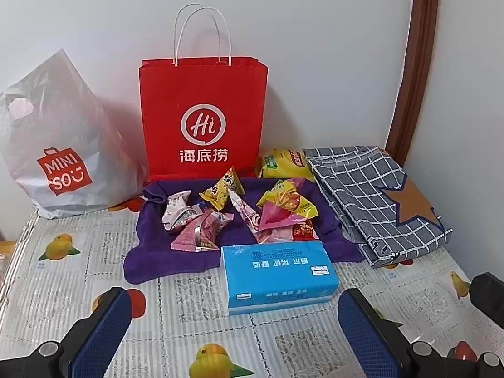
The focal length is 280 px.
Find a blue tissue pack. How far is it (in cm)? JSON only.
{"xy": [268, 277], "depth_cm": 35.7}
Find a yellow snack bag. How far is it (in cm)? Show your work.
Pixel: (216, 195)
Endpoints: (210, 203), (238, 179)
Span in pixels = √((238 − 210)² + (203 − 179)²) = 37 px
Actual span ≈ 7.3 cm
Depth = focal length × actual span ÷ span in pixels = 280 × 7.3 ÷ 37 = 55.2 cm
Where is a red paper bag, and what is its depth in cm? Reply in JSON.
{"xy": [203, 107], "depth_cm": 48.0}
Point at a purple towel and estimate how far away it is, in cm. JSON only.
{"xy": [153, 258], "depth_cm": 40.0}
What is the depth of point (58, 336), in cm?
30.8
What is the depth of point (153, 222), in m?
0.471
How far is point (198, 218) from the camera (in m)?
0.449
